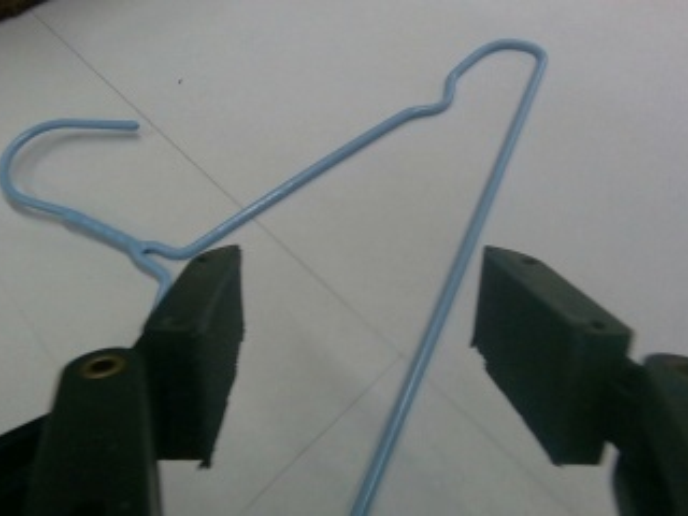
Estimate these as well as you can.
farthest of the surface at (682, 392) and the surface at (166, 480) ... surface at (166, 480)
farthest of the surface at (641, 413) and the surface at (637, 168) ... surface at (637, 168)
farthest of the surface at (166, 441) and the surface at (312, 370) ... surface at (312, 370)
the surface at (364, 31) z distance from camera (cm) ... 26.2
